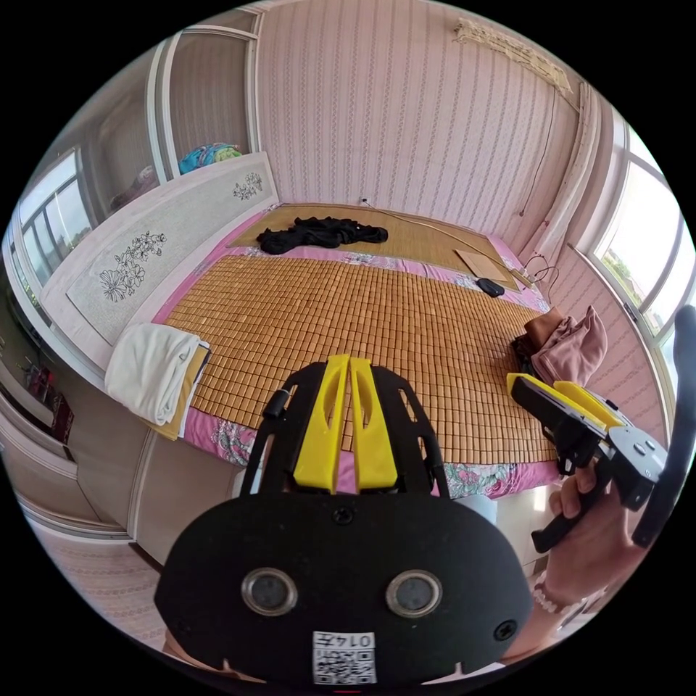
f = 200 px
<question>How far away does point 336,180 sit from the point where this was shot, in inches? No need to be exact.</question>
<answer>About 68 inches</answer>
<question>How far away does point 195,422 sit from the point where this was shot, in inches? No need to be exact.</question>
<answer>About 24 inches</answer>
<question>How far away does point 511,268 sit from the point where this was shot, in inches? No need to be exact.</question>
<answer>About 56 inches</answer>
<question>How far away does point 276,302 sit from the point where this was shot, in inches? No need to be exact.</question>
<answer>About 38 inches</answer>
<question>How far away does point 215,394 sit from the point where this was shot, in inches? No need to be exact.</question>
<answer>About 27 inches</answer>
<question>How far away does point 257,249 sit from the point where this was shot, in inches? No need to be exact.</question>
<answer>About 50 inches</answer>
